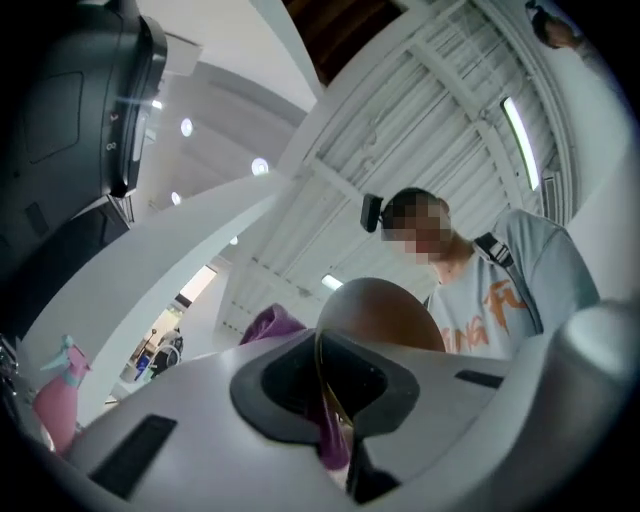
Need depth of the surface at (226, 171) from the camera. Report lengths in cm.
about 296.8 cm
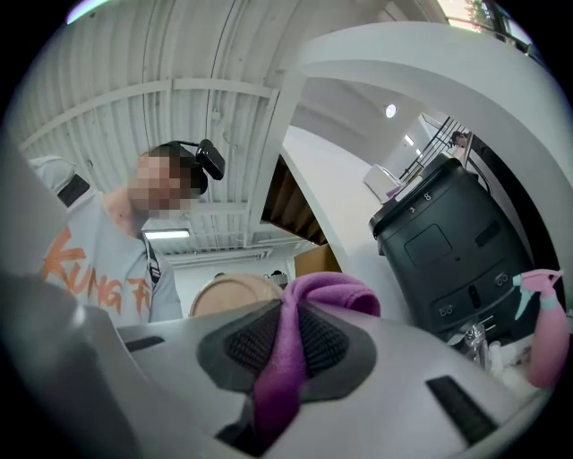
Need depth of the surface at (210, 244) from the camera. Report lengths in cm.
about 299.7 cm
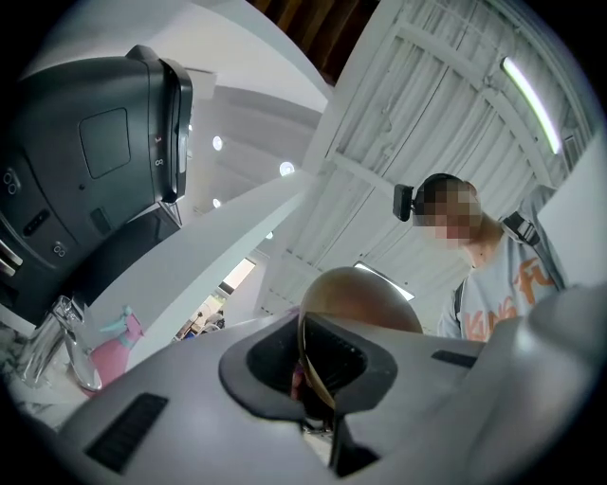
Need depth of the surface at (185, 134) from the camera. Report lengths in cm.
about 29.1 cm
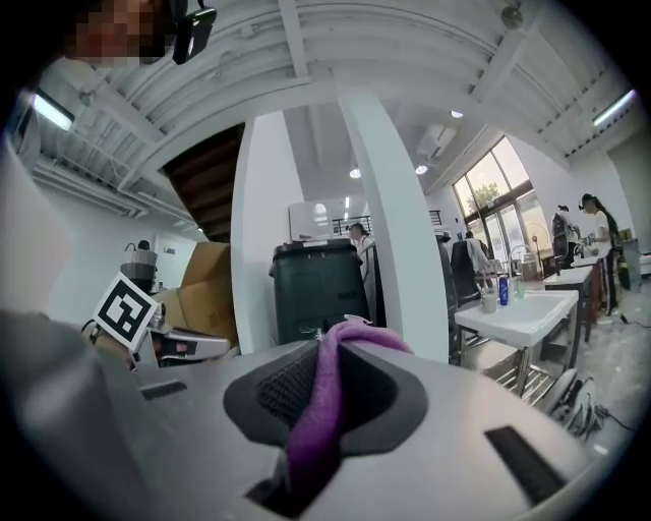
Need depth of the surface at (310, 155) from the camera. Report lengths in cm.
about 380.1 cm
